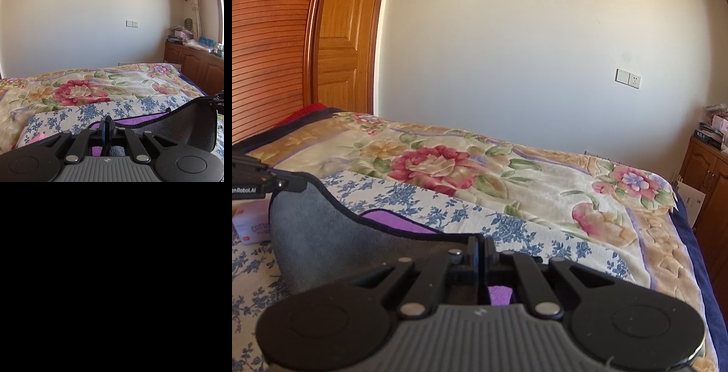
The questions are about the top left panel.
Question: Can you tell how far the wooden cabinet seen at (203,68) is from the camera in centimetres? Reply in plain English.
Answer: From the lens, the wooden cabinet seen at (203,68) is about 102.0 centimetres away.

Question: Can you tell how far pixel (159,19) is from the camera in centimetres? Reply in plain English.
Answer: From the lens, pixel (159,19) is about 142.3 centimetres away.

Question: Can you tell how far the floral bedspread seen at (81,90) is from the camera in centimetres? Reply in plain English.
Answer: From the lens, the floral bedspread seen at (81,90) is about 56.9 centimetres away.

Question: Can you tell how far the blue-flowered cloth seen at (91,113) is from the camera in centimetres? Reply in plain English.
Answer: From the lens, the blue-flowered cloth seen at (91,113) is about 38.7 centimetres away.

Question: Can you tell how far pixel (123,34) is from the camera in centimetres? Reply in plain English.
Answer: From the lens, pixel (123,34) is about 143.7 centimetres away.

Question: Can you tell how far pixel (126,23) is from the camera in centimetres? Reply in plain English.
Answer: From the lens, pixel (126,23) is about 138.1 centimetres away.

